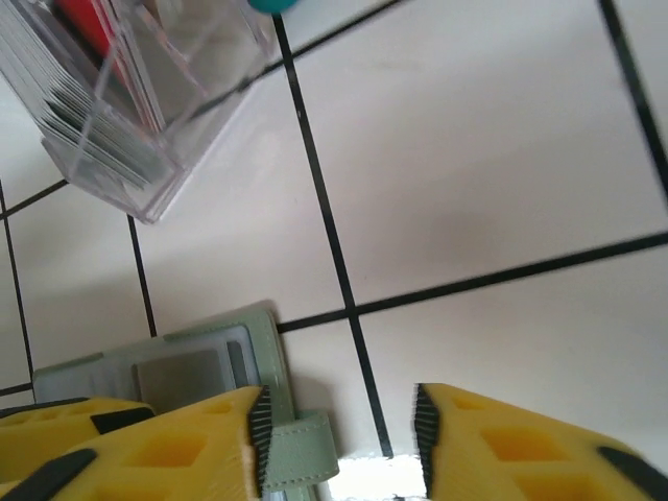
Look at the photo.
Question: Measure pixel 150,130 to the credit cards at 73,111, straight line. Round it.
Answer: 3 centimetres

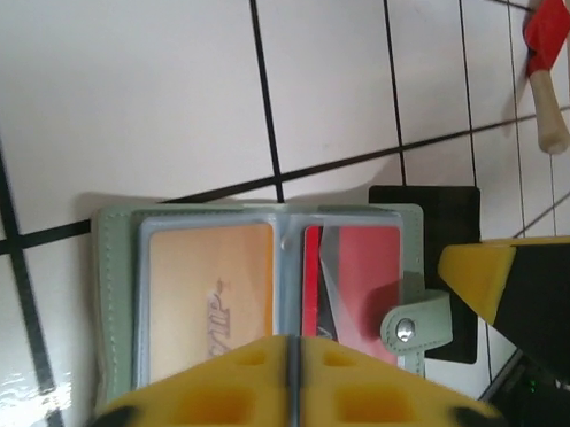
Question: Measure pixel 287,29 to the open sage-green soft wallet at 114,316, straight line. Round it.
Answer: 13 centimetres

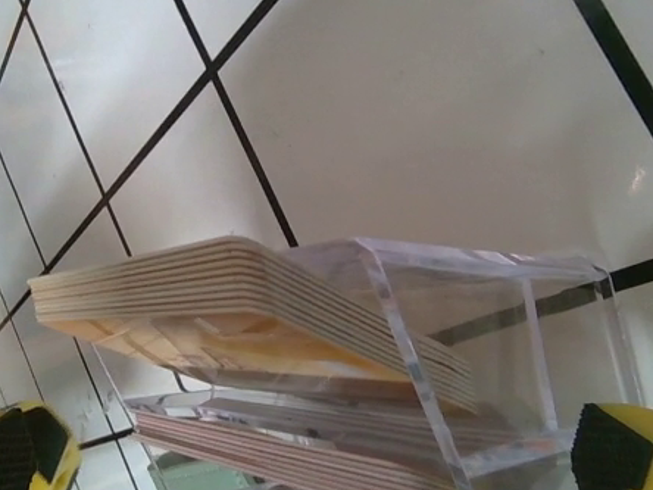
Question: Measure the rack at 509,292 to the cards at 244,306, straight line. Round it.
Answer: 7 centimetres

